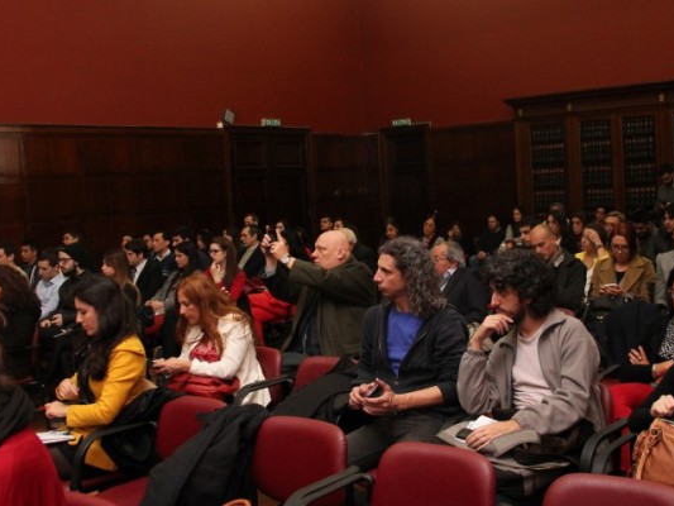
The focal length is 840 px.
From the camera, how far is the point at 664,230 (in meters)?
7.62

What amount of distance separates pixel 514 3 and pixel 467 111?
1.79 meters

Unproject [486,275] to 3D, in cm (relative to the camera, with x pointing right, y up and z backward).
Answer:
(62, -9, -347)

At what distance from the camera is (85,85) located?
10.9m

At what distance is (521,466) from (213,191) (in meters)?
9.94

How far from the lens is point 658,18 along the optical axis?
1140 centimetres

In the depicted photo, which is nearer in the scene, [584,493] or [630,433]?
[584,493]

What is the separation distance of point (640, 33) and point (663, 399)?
32.0ft

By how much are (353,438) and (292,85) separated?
1068 centimetres

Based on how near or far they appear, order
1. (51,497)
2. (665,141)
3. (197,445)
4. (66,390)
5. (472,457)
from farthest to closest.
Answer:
(665,141) > (66,390) > (197,445) > (472,457) > (51,497)

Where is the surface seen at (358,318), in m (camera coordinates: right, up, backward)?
(0.13, -0.39, -4.96)

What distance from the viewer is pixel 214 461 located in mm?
3148

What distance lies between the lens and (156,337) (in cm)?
721

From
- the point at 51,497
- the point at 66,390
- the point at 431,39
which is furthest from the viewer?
the point at 431,39

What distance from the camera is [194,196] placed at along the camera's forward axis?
12.2 meters

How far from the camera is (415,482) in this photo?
9.08 ft

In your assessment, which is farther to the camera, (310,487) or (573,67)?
(573,67)

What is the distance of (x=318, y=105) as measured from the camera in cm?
1394

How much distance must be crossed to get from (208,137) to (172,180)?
84 centimetres

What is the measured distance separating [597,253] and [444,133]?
7520mm

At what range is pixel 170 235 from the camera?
11.4 metres

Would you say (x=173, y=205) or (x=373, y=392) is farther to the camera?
(x=173, y=205)

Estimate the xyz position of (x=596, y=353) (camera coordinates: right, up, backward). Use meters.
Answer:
(0.99, -0.38, -3.19)
